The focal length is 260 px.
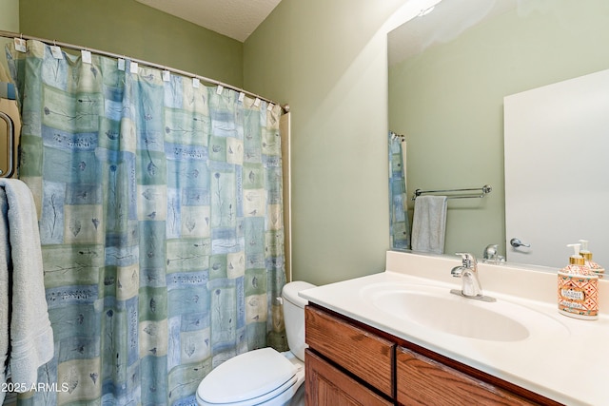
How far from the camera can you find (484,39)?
0.96m

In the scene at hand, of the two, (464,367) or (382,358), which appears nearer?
(464,367)

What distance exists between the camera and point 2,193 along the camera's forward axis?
0.76m

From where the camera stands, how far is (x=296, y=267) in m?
1.81

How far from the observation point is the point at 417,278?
3.61 ft

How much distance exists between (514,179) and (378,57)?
809mm

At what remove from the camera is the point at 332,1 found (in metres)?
1.48

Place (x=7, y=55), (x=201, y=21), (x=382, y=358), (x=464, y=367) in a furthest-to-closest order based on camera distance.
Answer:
(x=201, y=21)
(x=7, y=55)
(x=382, y=358)
(x=464, y=367)

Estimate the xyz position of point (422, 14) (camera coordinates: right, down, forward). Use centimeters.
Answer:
(51, -81, 112)

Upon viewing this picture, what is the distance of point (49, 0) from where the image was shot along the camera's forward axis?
5.37ft

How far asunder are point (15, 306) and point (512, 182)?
160 cm

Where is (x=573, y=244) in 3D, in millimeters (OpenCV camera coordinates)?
(782, 122, 757)

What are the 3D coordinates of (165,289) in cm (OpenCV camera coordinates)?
(-72, 45, 134)

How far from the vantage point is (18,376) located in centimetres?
73

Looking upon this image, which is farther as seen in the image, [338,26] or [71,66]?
[338,26]

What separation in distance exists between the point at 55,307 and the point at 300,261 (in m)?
1.23

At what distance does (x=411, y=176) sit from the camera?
1198mm

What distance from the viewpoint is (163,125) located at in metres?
1.37

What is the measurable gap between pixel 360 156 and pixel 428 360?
97cm

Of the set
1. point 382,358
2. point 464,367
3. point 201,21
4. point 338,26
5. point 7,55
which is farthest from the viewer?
point 201,21

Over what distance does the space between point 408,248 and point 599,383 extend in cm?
75

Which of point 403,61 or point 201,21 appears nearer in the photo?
point 403,61

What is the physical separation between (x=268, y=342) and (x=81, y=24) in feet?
8.14
